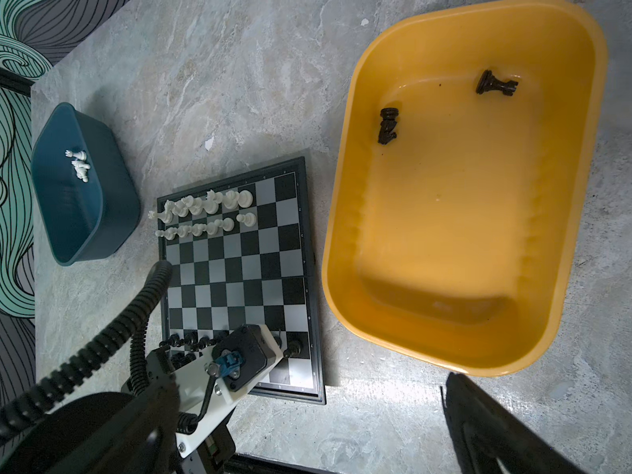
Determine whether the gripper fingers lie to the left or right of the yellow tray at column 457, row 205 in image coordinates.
left

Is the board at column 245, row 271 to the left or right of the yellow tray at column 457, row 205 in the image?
left

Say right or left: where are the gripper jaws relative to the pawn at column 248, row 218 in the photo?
right

